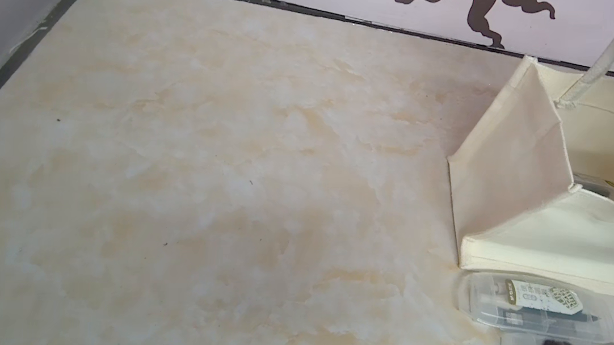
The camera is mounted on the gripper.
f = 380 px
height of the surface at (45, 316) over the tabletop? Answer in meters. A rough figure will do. 0.00 m
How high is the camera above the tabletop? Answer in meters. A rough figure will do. 0.32 m
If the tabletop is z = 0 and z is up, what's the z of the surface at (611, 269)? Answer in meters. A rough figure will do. 0.02 m
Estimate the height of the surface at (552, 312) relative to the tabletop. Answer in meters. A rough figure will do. 0.02 m
